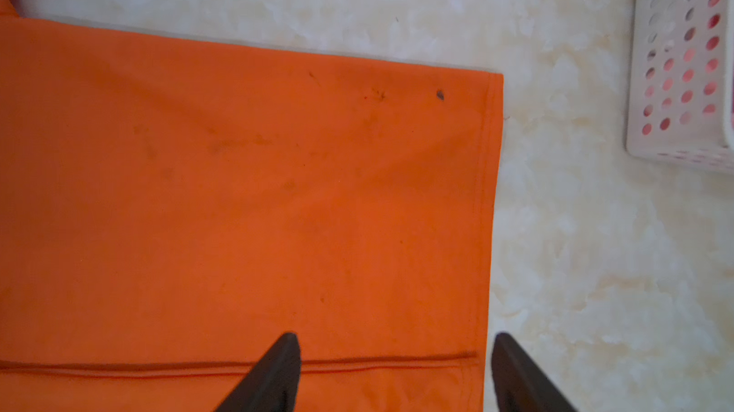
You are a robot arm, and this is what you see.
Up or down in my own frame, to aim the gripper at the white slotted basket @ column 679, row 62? up
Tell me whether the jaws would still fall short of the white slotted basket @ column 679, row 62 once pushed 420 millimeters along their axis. nope
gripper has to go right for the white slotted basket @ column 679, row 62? yep
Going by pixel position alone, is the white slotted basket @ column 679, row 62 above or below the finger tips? above
